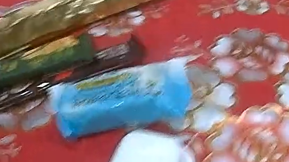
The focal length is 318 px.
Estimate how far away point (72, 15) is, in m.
0.253
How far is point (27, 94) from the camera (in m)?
0.217
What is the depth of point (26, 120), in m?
0.213
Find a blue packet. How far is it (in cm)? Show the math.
Pixel: (124, 98)
Edge pixels: (54, 115), (191, 89)
Span in the image = √((191 − 54)² + (115 − 89)²) = 139 px
True span ≈ 8.1 cm
Depth = focal length × true span / span in the image = 318 × 8.1 / 139 = 18.5 cm
